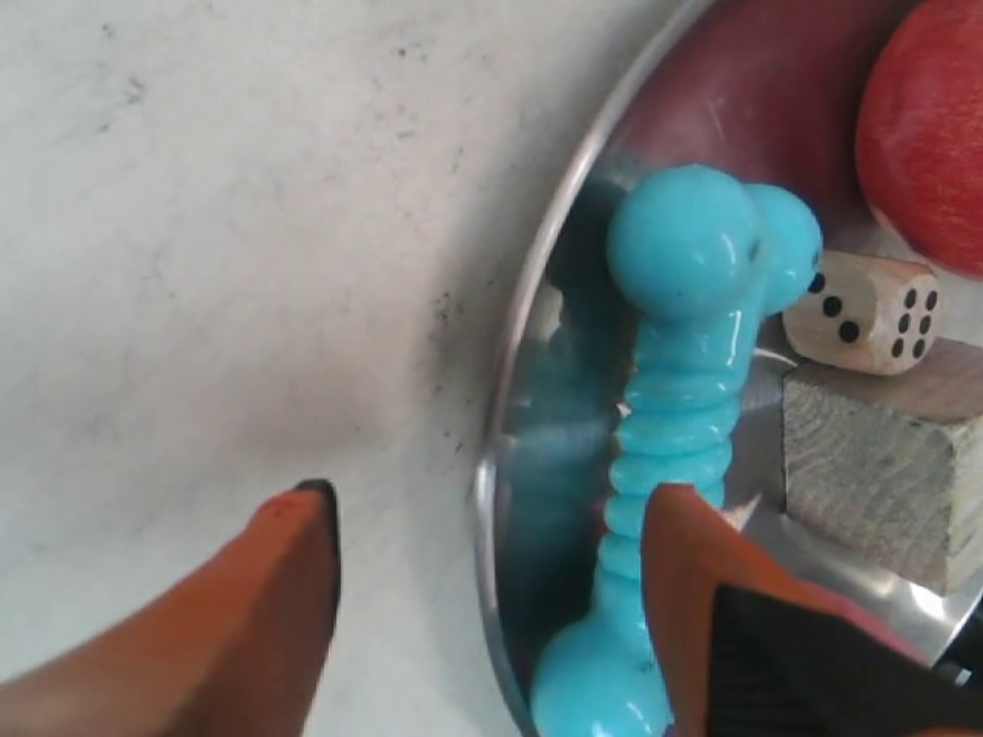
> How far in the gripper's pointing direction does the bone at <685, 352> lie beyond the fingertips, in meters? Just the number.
0.043
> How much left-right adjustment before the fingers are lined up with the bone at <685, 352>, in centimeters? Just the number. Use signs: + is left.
-3.9
